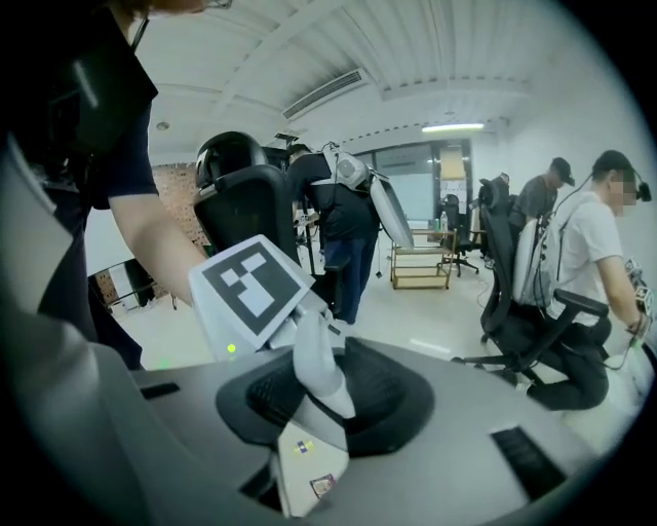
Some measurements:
Input: Judging from the image, how far is point (192,190) from the wooden rack seen at (417,261) (feet)? A rough figure will do.
Output: 15 ft
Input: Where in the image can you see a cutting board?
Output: I'd need a view that shows the cutting board, and this one doesn't.
